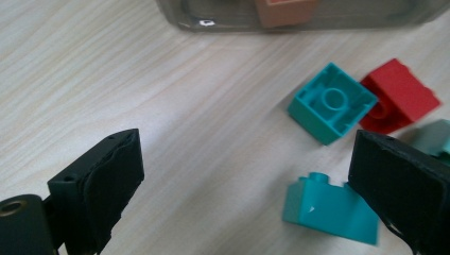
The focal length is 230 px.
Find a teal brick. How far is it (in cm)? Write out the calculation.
Location: (330, 209)
Endpoints: (327, 233), (340, 187)
Span in pixels = sqrt((340 - 327)^2 + (233 - 187)^2) = 48 px
True span ≈ 2.1 cm
Depth = focal length * true span / span in pixels = 230 * 2.1 / 48 = 10.1 cm
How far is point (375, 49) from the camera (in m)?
0.16
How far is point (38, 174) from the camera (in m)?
0.13
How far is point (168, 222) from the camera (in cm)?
12.3
